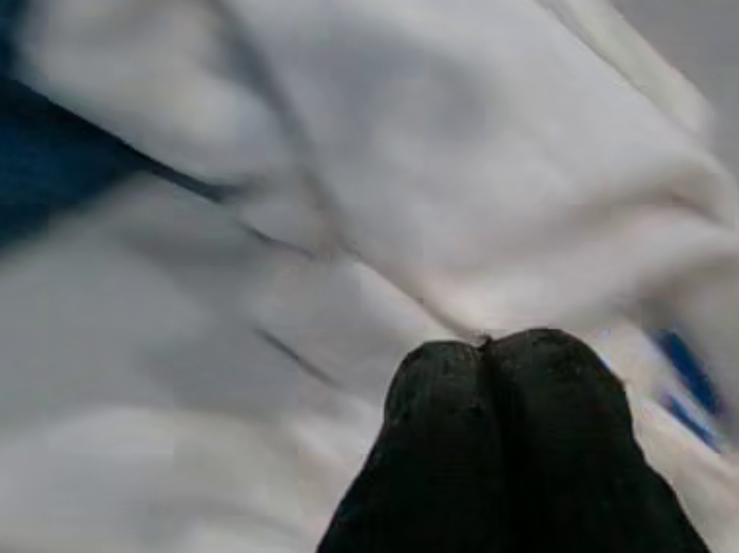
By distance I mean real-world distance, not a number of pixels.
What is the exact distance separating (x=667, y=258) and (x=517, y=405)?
101 millimetres

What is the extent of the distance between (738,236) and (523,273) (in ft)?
0.184

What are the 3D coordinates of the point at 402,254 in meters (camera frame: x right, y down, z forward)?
(0.007, -0.004, 0.163)

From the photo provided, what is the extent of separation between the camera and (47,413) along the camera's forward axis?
5.99 inches

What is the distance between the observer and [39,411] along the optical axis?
5.98 inches

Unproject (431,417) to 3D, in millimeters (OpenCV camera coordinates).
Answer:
(6, 13, 74)

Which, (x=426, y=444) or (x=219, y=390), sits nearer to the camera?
(x=426, y=444)

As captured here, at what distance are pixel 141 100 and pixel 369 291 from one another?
0.211 feet

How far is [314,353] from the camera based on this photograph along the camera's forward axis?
173 mm

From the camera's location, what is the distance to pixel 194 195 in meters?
0.178

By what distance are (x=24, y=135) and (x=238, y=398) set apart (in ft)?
0.243

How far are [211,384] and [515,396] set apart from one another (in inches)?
3.87

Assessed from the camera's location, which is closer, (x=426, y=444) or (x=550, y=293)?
(x=426, y=444)

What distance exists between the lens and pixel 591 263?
166 mm

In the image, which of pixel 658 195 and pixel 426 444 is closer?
pixel 426 444

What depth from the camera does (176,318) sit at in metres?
0.169

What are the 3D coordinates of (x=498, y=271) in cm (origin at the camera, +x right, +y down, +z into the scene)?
(2.7, -0.1, 16.4)

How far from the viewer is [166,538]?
0.146m

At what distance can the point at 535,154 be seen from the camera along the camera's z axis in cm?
16.6

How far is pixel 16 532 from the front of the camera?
0.140m
